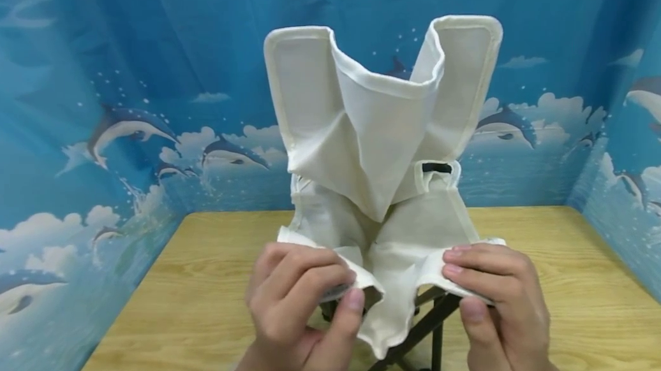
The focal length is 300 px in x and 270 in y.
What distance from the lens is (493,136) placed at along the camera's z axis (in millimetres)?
630

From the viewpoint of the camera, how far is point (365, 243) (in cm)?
42.0

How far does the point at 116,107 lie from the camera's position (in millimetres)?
600

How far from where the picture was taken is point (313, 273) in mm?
205

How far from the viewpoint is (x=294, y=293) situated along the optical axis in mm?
207

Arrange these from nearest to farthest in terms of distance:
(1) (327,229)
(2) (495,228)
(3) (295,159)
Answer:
(3) (295,159) < (1) (327,229) < (2) (495,228)

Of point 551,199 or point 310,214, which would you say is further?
point 551,199

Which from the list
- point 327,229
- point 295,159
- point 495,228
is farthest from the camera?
point 495,228

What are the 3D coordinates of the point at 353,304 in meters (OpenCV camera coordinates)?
(0.016, 0.096, 0.222)

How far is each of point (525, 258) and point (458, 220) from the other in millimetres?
118

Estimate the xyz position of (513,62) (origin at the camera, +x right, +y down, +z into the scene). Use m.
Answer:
(0.324, -0.243, 0.522)

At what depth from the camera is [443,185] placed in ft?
1.055

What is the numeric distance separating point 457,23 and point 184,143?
626 mm

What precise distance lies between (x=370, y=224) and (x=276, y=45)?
0.269 m

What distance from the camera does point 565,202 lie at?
0.771 meters

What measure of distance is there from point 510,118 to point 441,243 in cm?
40.9

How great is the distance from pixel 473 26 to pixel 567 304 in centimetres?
57.6

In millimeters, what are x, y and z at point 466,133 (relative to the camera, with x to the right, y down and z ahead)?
(136, -58, 298)

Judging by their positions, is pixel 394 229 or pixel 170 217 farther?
pixel 170 217

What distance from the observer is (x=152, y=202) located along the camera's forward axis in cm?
67.2

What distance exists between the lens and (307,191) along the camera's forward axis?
340 millimetres

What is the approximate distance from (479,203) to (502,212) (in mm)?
57

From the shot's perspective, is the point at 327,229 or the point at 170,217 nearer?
the point at 327,229
